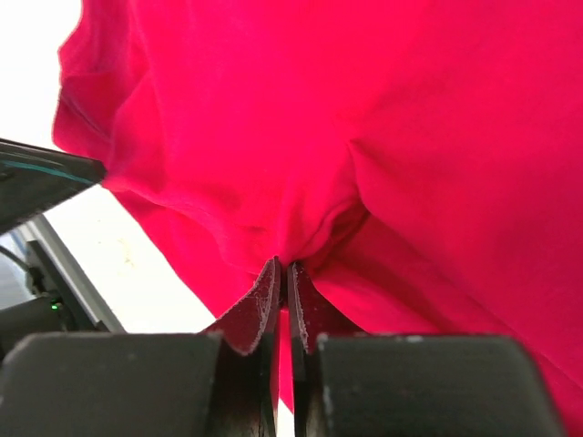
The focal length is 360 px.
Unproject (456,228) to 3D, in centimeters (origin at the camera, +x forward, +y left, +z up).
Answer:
(11.6, -5.4, -0.3)

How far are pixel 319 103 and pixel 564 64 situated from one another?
7.5 cm

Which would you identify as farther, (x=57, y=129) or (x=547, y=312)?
(x=57, y=129)

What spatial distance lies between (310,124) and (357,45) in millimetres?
32

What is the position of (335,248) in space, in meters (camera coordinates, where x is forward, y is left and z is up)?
(0.148, -0.019, -0.012)

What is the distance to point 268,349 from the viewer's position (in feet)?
0.203

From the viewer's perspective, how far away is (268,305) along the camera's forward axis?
0.095 metres

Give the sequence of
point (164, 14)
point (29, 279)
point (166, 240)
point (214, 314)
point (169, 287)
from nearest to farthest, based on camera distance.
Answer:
point (164, 14) < point (214, 314) < point (166, 240) < point (169, 287) < point (29, 279)

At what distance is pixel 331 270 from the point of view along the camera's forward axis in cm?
14.8

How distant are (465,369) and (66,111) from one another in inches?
11.33

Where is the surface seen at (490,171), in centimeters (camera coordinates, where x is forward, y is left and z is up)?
(10.8, -6.1, 1.5)

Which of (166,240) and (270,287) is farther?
(166,240)

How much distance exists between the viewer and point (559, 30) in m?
0.094

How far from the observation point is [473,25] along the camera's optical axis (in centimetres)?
10.5

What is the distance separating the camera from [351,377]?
0.103 feet

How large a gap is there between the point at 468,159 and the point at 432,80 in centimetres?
2.8

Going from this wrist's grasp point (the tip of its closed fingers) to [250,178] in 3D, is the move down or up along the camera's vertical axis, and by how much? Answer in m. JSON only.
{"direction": "up", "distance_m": 0.039}

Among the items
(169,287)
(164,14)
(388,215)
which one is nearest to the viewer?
(388,215)

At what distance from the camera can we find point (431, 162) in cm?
11.5

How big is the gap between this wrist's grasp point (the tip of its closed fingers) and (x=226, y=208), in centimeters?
4.1

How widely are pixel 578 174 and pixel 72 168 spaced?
21.7 cm

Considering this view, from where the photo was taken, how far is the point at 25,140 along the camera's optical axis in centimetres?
37.2

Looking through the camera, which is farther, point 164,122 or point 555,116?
point 164,122

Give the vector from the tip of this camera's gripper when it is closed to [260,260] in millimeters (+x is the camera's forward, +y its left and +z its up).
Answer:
(20, 12, 1)

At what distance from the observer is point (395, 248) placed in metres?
0.135

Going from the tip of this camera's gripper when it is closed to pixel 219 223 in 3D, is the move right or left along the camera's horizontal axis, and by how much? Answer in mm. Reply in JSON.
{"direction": "left", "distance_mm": 32}

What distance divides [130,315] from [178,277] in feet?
0.377
